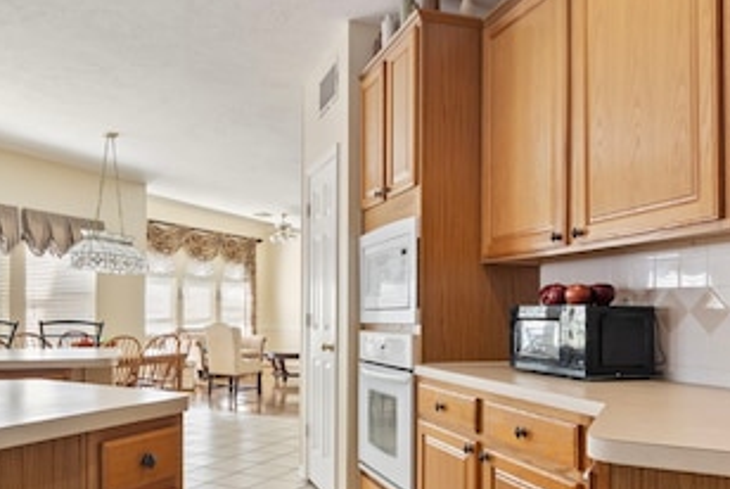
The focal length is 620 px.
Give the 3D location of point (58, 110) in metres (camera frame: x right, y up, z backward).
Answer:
(-2.33, 0.98, -4.72)

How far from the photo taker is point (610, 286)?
2.37m

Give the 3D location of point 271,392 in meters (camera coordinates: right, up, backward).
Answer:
(-1.29, -2.04, -8.18)

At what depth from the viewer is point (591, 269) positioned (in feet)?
8.53

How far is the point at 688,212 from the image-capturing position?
1814mm

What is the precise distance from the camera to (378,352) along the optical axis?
290 centimetres

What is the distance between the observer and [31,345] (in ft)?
19.3

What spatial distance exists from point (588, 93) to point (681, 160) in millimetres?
468

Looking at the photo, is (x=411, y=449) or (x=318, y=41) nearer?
(x=411, y=449)

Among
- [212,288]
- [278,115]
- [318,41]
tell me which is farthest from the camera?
[212,288]

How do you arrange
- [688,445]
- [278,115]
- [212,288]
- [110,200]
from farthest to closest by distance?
[212,288] > [110,200] > [278,115] > [688,445]

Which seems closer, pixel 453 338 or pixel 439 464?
pixel 439 464

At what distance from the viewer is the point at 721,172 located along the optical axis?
1.73 m

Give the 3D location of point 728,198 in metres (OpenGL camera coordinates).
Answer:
(0.94, 0.11, -1.71)

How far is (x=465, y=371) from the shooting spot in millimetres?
2304

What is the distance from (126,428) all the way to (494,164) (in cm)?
191

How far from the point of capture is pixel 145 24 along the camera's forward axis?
11.2 ft

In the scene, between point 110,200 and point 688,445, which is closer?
point 688,445

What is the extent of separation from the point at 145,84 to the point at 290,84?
3.15 ft

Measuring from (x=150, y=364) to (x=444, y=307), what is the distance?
413 cm

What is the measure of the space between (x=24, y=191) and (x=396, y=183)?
182 inches

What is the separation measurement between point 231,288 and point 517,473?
26.5 ft

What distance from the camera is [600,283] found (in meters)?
2.51
